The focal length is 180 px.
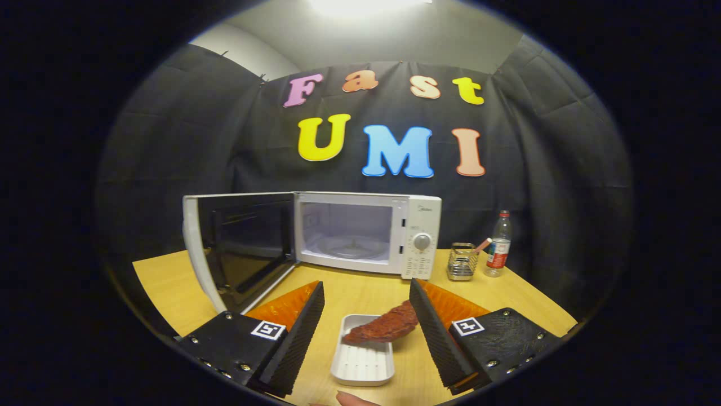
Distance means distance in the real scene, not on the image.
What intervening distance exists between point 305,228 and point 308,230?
3.1 cm

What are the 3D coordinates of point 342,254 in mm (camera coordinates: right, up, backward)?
(-66, -145, -508)

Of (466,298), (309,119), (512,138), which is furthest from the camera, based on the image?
(309,119)

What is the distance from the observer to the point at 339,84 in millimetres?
897

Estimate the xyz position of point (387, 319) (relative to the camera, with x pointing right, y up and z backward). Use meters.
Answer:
(0.030, -0.171, -0.210)

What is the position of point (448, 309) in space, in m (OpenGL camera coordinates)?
(0.049, -0.067, -0.086)

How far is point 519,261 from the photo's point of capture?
630 mm

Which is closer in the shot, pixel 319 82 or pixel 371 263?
pixel 371 263

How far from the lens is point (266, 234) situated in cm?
36.6

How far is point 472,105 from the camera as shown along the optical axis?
0.769 metres

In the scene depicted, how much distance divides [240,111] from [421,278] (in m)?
1.471

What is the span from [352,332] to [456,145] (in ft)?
3.069

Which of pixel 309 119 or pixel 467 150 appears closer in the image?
pixel 467 150

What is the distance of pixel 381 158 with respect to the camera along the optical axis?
0.846 meters

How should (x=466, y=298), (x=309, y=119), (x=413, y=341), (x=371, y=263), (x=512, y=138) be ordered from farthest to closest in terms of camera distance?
(x=309, y=119) > (x=512, y=138) > (x=371, y=263) > (x=466, y=298) > (x=413, y=341)

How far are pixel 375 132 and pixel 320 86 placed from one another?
0.593 m

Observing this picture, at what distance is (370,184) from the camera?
85.5cm

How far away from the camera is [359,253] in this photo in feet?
1.752

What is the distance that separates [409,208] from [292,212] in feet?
1.010

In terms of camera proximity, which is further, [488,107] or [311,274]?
[488,107]

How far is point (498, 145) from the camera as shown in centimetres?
72.2

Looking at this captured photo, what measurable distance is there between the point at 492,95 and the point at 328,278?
54.51 inches

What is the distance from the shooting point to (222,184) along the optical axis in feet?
2.785
